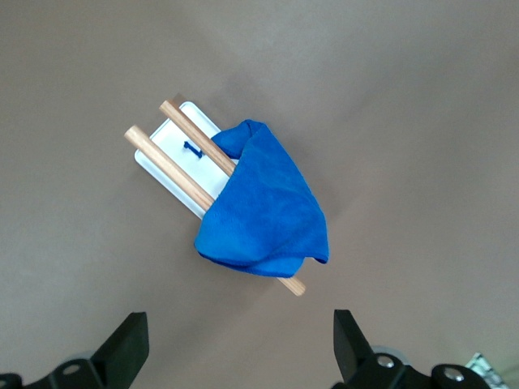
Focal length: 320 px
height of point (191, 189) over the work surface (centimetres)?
13.1 cm
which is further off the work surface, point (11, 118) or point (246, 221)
point (246, 221)
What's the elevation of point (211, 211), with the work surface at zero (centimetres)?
13.5 cm
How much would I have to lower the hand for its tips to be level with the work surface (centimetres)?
28.1 cm
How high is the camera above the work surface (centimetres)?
43.6 cm
